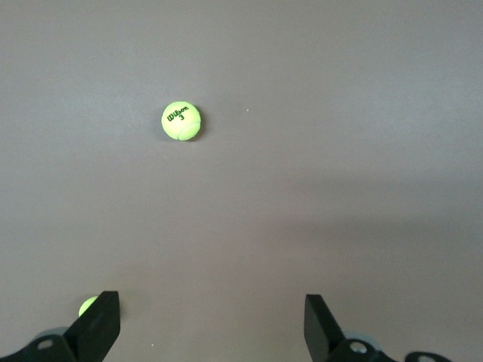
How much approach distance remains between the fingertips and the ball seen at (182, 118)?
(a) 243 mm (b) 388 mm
(b) 388 mm
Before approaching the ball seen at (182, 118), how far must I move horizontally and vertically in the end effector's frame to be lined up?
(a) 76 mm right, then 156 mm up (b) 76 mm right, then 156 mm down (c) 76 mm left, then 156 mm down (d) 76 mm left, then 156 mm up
(d) 76 mm left, then 156 mm up
